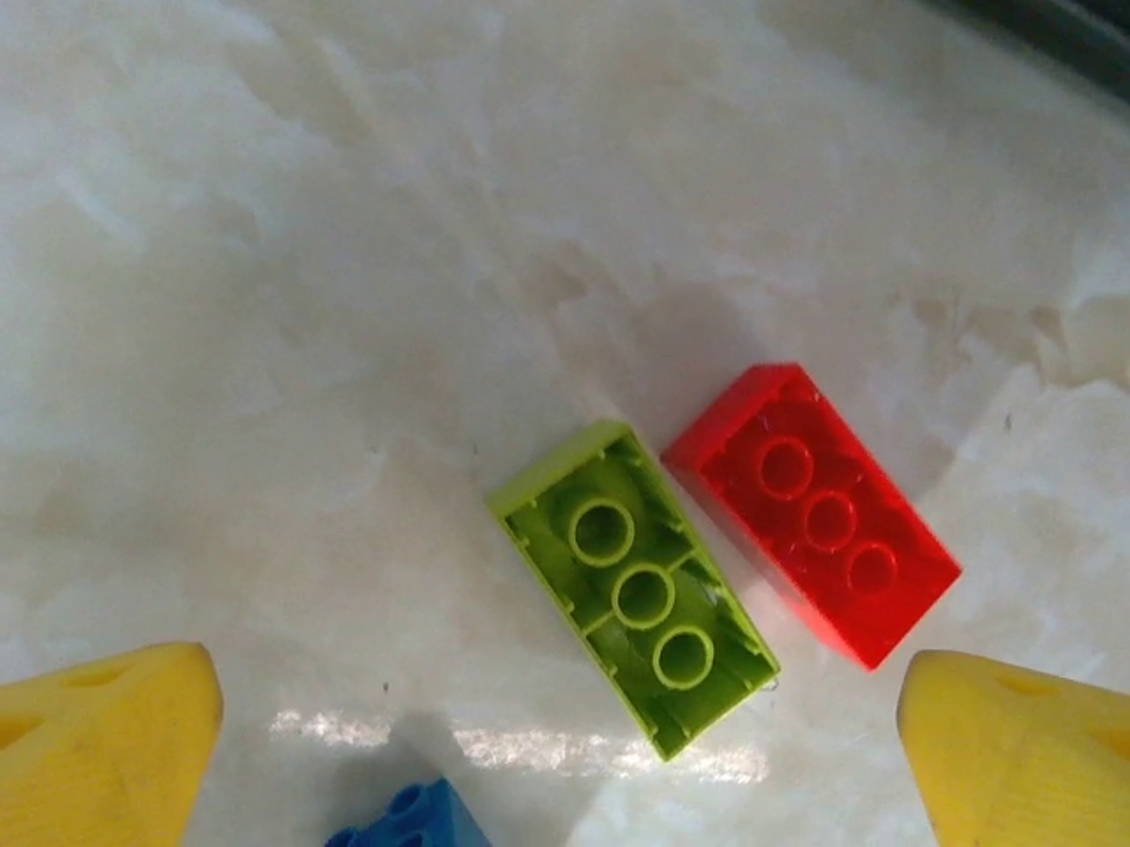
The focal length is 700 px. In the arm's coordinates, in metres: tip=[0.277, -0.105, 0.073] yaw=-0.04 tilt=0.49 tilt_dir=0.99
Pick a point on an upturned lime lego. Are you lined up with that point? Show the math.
Upturned lime lego: at (634, 611)
Spot straight below the gripper: (485, 572)
Offset right in the image ≈ 0.028 m
Offset up in the image ≈ -0.005 m
Image right, in the arm's axes = (cos(yaw), sin(yaw)) = (cos(-0.04), sin(-0.04)) = (0.999, -0.040)
Image up, in the arm's axes = (-sin(yaw), cos(yaw)) = (0.040, 0.999)
Move = offset right * image right + offset up * image up = 0.028 * (0.999, -0.040) + (-0.005) * (0.040, 0.999) = (0.028, -0.006) m
Target = tip + move = (0.277, -0.105) + (0.028, -0.006) = (0.305, -0.111) m
Length of the move = sqrt(0.028^2 + (-0.006)^2) = 0.029 m
Lined up (within 0.02 m)? 0.029 >= 0.02, so no
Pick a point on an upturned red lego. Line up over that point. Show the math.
Upturned red lego: at (813, 512)
Spot straight below the gripper: (485, 572)
Offset right in the image ≈ 0.069 m
Offset up in the image ≈ 0.014 m
Image right, in the arm's axes = (cos(yaw), sin(yaw)) = (cos(-0.04), sin(-0.04)) = (0.999, -0.040)
Image up, in the arm's axes = (-sin(yaw), cos(yaw)) = (0.040, 0.999)
Move = offset right * image right + offset up * image up = 0.069 * (0.999, -0.040) + 0.014 * (0.040, 0.999) = (0.069, 0.011) m
Target = tip + move = (0.277, -0.105) + (0.069, 0.011) = (0.346, -0.094) m
Length of the move = sqrt(0.069^2 + 0.011^2) = 0.070 m
Lined up before the move (within 0.02 m)? 0.070 >= 0.02, so no
